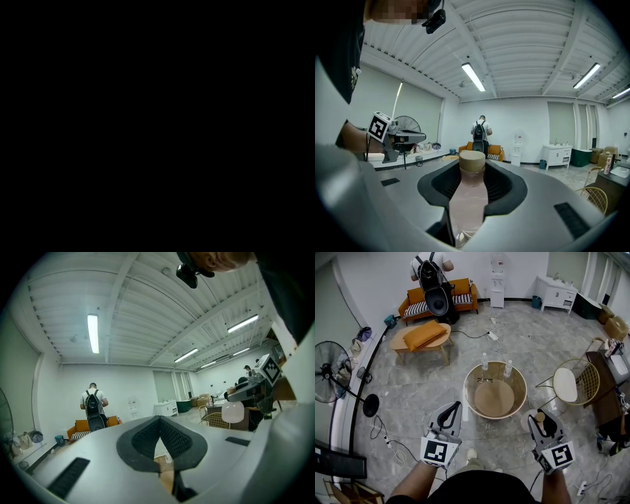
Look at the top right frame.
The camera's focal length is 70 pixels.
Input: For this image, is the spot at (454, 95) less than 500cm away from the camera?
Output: yes
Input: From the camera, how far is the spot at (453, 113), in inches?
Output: Estimated at 144.4in.
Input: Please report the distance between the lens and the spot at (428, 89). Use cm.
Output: That's 248.6cm.
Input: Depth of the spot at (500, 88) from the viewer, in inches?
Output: It's roughly 106.7in from the lens.
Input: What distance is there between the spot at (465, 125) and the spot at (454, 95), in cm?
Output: The distance is about 164.5cm.
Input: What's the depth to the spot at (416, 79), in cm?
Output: Estimated at 190.7cm.
